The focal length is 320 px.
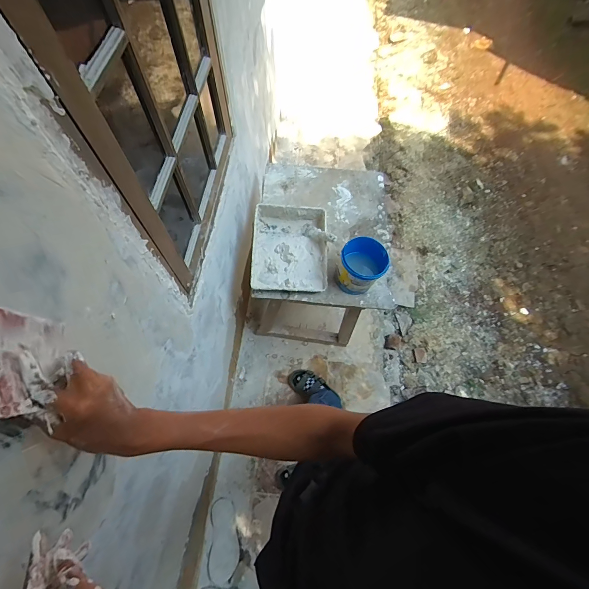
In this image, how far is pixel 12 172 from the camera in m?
0.31

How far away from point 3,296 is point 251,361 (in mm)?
1313

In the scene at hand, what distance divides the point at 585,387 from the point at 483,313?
663 mm

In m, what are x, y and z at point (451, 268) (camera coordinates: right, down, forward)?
(1.042, -0.173, 2.084)

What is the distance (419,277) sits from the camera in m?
2.02

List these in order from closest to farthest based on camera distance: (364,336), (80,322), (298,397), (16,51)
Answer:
1. (16,51)
2. (80,322)
3. (298,397)
4. (364,336)

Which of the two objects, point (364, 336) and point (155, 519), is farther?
point (364, 336)

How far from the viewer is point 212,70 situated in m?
0.87

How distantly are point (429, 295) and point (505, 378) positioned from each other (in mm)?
622

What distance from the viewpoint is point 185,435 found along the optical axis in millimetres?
380

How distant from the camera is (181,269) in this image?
2.556 ft

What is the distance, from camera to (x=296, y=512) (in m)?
0.47

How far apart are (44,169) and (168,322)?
42.7cm

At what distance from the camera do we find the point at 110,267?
0.48 metres

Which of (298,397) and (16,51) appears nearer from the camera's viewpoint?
(16,51)

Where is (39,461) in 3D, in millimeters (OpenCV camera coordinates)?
(-306, 200, 378)

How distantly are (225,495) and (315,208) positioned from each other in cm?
126.7

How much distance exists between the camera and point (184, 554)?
1029mm

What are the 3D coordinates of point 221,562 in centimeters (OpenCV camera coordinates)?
(-29.0, 106.9, 125.8)

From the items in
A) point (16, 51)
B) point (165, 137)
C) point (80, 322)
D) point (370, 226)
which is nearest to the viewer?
point (16, 51)

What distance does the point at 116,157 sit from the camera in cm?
47.6

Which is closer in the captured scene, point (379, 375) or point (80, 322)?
point (80, 322)

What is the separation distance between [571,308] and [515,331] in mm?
452
